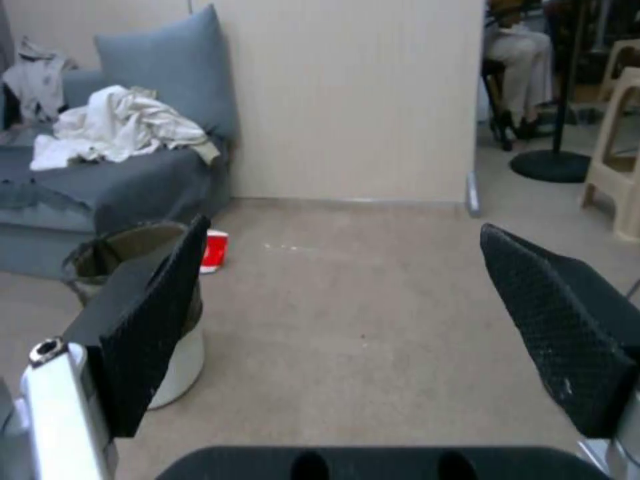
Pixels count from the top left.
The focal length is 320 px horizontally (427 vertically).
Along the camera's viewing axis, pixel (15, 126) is 67 in out.
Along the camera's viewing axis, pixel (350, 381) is 28 in out.
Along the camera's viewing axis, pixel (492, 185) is 62 in out.
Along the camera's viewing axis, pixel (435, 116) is 54 in out.
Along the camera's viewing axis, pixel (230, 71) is 61 in out.
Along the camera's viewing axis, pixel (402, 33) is 52 in out.
